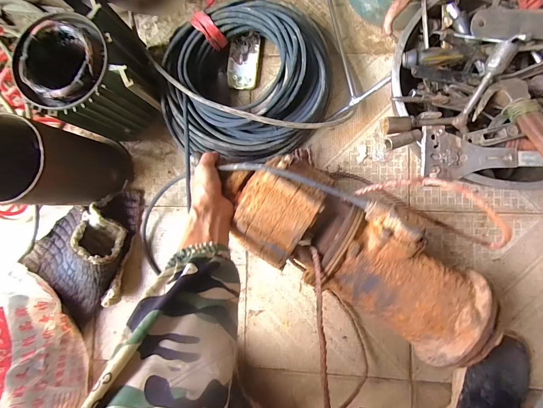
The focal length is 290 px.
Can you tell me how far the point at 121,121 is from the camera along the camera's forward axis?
0.53 meters

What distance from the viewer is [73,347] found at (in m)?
0.57

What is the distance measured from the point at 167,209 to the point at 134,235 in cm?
8.3

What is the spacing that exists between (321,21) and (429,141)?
351mm

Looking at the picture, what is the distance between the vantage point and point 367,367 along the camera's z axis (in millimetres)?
536

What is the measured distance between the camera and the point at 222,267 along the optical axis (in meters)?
0.34

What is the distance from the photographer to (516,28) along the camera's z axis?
1.234 feet

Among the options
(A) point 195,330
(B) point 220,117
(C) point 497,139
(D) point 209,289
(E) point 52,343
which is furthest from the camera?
(E) point 52,343

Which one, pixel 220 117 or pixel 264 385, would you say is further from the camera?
pixel 264 385

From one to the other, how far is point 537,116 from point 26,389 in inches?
35.01

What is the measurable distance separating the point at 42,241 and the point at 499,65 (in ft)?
2.72

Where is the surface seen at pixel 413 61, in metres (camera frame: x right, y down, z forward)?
(0.206, -0.207, 0.405)

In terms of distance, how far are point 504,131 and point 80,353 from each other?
810mm

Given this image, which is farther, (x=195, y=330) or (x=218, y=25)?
(x=218, y=25)

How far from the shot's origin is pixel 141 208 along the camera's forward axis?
59.4 centimetres

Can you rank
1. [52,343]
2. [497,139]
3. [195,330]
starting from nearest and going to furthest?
[195,330] → [497,139] → [52,343]

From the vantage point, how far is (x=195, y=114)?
50.8 centimetres

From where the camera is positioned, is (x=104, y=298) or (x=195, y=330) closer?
(x=195, y=330)

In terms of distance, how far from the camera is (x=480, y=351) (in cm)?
37.4

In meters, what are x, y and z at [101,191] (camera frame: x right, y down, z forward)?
(-0.320, -0.024, 0.551)

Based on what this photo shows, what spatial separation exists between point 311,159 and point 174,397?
41.8cm

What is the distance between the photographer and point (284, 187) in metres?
0.40

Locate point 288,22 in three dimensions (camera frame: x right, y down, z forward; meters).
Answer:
(0.027, -0.299, 0.463)
